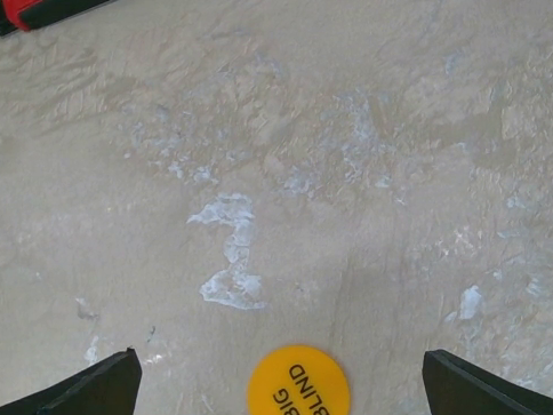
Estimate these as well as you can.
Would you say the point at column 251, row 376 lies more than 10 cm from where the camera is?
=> Yes
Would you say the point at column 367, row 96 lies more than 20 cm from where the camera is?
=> Yes
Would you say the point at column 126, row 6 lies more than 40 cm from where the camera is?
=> No
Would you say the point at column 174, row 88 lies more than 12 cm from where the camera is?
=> Yes
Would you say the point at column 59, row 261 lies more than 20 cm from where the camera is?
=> Yes
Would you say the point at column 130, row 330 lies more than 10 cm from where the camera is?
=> Yes
